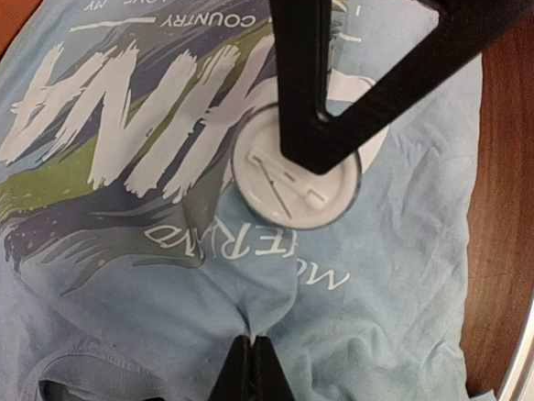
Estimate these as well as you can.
To get the clothing at (111, 261) out of the picture by the longest sideways route, do I slide it left or right?
Right
Rotate this picture by 180°. Which side is the clothing at (111, 261) on relative to the small white disc at (294, 198), left or right?
Right
